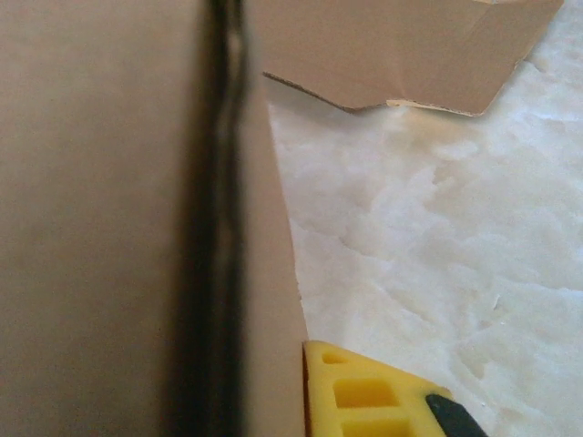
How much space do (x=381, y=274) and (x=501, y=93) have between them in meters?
0.159

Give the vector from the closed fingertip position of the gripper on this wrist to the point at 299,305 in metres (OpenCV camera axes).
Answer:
(0.003, 0.004, 0.077)

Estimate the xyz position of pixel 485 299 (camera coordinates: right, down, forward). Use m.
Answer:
(0.088, 0.035, 0.161)

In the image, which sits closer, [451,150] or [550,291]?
[550,291]

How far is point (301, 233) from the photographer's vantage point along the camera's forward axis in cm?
19.3

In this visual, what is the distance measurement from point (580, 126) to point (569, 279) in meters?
0.107

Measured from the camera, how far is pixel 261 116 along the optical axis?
249 mm

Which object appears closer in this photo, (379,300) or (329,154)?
(379,300)

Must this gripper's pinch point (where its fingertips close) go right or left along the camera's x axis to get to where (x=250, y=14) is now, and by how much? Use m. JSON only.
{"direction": "left", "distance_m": 0.038}

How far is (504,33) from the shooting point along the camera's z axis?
25.8 cm

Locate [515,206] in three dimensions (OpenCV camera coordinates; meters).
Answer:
(0.117, -0.008, 0.186)

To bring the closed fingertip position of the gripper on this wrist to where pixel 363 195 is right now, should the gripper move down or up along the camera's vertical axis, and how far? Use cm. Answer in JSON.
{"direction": "up", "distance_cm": 5.1}

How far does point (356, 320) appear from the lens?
0.537ft

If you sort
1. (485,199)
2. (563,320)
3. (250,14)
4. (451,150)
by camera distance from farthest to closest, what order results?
(250,14), (451,150), (485,199), (563,320)

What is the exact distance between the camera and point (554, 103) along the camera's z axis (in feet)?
0.736

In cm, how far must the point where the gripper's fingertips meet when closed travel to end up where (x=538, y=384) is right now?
11.2

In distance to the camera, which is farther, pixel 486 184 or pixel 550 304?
pixel 486 184

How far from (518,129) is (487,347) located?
0.139 metres

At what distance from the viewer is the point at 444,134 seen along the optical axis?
0.724 ft

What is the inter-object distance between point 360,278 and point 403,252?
2.6 cm

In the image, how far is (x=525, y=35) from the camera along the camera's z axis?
25.2cm

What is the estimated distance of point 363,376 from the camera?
0.071m

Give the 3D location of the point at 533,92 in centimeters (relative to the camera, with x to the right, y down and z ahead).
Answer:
(15.8, -8.5, 23.2)

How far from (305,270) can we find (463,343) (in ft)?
0.254

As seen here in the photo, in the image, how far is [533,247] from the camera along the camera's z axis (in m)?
0.173

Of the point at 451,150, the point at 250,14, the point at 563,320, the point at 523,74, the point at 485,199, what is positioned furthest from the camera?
the point at 250,14

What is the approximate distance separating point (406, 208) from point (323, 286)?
0.064 m
